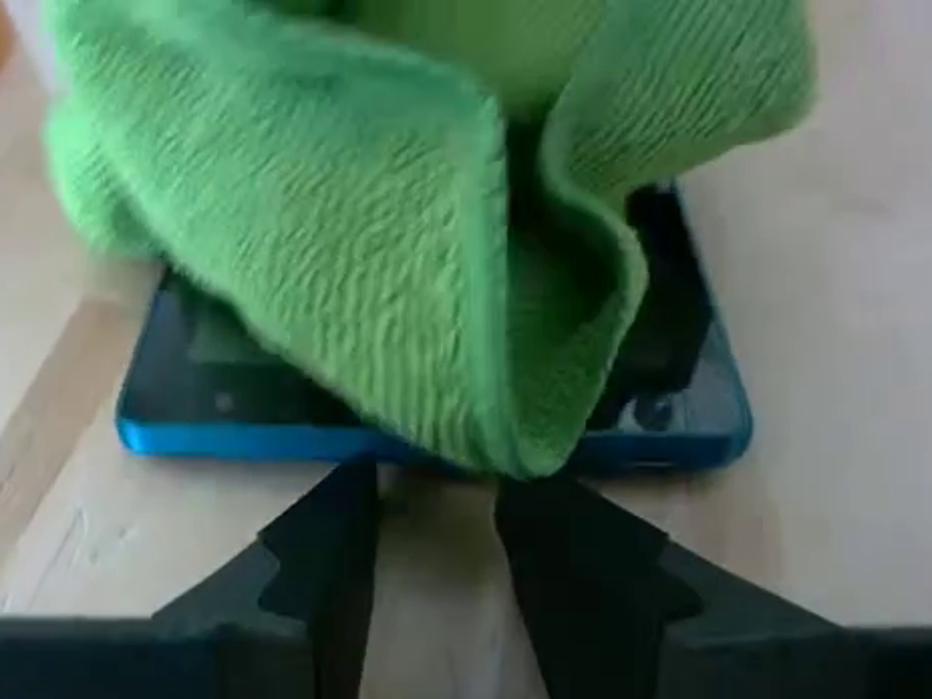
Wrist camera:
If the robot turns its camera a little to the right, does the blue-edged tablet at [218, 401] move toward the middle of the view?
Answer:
no
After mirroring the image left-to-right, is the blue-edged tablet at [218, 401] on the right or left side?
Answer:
right
